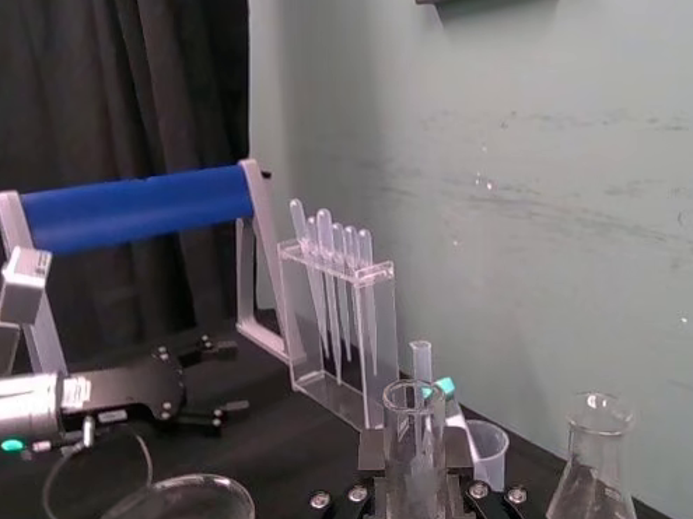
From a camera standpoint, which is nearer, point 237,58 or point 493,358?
point 493,358

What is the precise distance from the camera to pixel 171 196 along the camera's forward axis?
0.701 metres

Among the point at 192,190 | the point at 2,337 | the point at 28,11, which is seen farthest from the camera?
the point at 28,11

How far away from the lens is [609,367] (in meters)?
0.781

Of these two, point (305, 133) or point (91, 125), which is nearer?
point (91, 125)

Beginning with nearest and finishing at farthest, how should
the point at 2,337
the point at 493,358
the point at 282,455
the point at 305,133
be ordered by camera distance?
the point at 2,337 → the point at 282,455 → the point at 493,358 → the point at 305,133

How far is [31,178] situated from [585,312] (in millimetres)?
1129

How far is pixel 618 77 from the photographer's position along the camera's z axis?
67.2 centimetres

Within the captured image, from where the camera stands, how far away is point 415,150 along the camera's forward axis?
3.409 feet

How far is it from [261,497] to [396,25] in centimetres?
82.7

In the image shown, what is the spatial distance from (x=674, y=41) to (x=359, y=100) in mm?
659

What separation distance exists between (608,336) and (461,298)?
304 mm

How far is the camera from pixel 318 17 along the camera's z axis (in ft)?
3.994

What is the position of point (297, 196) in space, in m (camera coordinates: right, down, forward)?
(-0.129, -0.169, 1.488)

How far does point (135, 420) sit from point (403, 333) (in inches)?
30.72

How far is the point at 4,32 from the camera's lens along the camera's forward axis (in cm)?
113.1

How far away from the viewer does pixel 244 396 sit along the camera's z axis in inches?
28.24

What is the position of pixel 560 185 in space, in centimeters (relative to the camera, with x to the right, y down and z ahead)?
(31.1, -10.8, 78.1)

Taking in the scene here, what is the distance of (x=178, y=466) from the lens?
59.1cm

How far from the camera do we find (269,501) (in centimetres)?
52.5

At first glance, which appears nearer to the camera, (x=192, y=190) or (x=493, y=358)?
(x=192, y=190)

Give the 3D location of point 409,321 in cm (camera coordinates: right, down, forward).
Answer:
(13.6, 13.2, 118.4)

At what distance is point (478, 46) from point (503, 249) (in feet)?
1.079
